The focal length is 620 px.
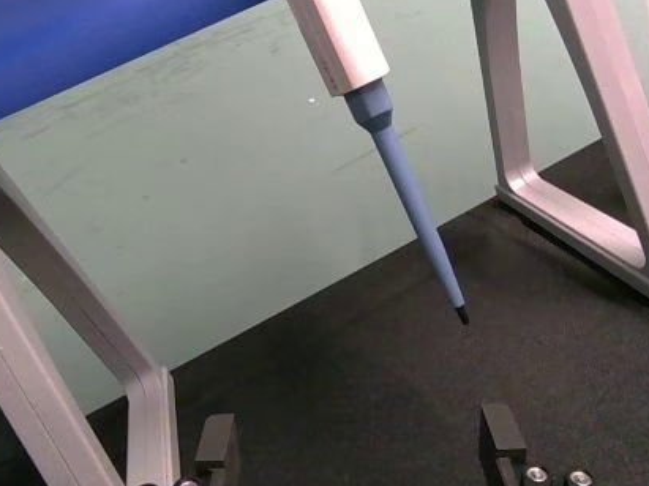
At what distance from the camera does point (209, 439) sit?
0.166m

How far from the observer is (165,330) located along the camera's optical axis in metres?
0.727

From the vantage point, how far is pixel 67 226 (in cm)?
64.8

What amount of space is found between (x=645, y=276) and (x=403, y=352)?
0.132m

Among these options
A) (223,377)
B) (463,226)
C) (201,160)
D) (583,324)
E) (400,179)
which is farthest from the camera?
(201,160)

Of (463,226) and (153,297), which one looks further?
(153,297)

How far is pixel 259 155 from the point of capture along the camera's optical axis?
0.685 m

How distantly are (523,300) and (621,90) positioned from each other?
0.426 ft

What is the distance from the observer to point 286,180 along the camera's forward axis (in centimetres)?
70.6

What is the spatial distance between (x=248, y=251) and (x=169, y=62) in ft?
0.753

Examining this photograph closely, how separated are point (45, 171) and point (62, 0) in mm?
432

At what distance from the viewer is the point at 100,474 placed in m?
0.256

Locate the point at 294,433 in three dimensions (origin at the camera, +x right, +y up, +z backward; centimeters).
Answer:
(-1.5, -9.8, -33.4)

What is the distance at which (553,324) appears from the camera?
325mm

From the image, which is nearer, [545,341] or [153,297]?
[545,341]

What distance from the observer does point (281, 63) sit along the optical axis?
2.154 feet

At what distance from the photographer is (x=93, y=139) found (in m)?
0.625

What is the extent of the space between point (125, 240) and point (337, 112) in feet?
0.888

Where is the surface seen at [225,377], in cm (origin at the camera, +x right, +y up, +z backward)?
(-6.2, -8.3, -39.7)

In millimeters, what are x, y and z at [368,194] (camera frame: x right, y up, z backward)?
(53, 59, -746)

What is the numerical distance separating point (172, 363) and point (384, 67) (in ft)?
1.933

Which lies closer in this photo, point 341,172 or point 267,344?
point 267,344

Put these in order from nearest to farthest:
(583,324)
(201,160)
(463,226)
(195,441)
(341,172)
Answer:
1. (583,324)
2. (195,441)
3. (463,226)
4. (201,160)
5. (341,172)
